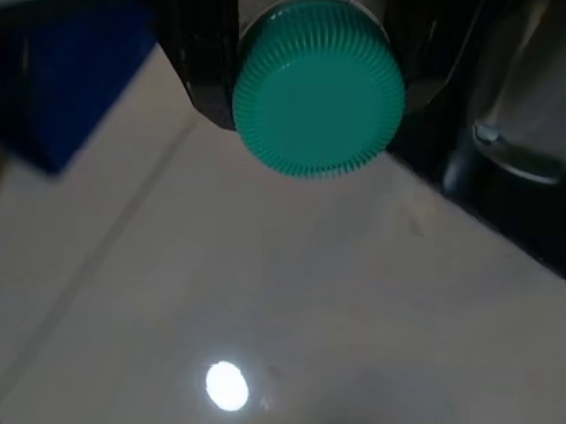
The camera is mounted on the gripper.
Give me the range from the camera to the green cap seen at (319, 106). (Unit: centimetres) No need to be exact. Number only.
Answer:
8
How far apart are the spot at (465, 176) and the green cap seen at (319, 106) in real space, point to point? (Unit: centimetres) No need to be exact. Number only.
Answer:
41
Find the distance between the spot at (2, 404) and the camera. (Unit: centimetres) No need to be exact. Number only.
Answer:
51
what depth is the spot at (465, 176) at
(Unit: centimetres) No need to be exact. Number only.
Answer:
47
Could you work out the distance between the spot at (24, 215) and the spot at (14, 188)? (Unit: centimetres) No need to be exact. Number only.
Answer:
3
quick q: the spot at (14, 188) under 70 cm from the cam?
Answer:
yes
